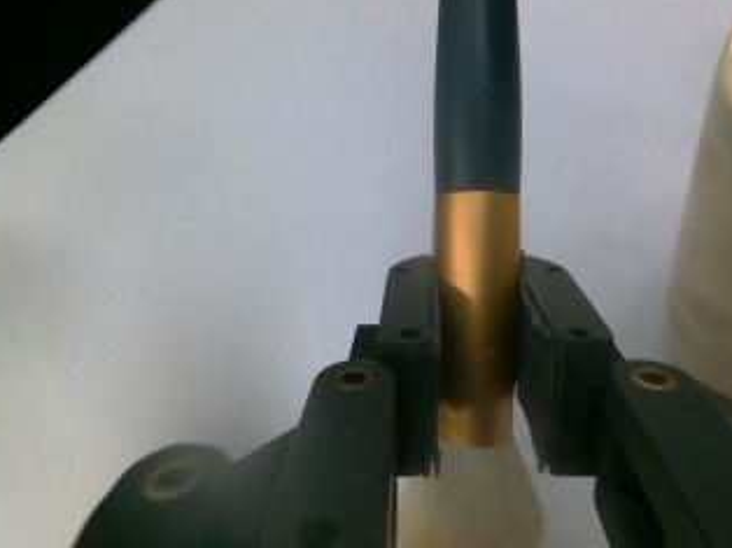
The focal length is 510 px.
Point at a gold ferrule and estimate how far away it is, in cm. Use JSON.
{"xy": [474, 232], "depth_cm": 8.3}
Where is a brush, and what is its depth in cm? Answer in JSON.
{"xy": [472, 507], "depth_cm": 8.5}
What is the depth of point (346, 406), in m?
0.056
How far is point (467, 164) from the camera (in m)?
0.084
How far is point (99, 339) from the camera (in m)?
0.241
